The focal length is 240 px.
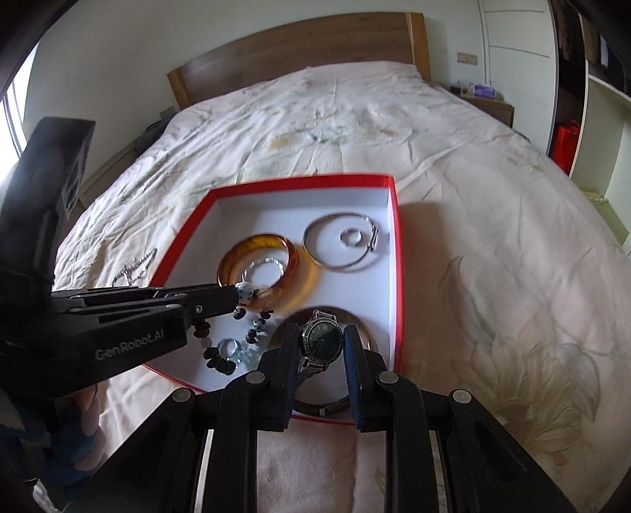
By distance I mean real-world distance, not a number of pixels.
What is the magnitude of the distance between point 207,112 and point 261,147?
1029mm

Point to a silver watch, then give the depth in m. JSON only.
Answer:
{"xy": [322, 339], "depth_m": 0.113}

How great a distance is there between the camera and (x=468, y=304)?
0.15 m

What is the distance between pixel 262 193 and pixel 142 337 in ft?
0.69

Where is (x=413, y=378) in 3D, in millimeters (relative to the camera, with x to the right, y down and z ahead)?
(58, 68, 134)

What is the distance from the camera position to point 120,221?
0.35 metres

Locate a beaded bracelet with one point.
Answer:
(221, 355)

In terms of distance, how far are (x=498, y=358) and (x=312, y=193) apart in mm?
221

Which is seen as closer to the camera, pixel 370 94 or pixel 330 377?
pixel 330 377

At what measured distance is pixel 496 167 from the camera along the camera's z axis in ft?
0.78

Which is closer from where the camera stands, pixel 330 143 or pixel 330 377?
pixel 330 377

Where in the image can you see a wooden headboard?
[299,51]

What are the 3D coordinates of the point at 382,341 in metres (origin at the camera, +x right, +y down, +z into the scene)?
(0.041, 0.048, 0.153)

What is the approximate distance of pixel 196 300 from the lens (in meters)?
0.13

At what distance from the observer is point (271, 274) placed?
208 millimetres

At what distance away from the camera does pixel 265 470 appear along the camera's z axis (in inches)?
4.35

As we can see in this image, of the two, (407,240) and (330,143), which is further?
(330,143)

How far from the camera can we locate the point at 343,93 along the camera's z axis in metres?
0.75

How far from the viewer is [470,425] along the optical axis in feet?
0.16

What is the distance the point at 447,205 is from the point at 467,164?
0.11 m
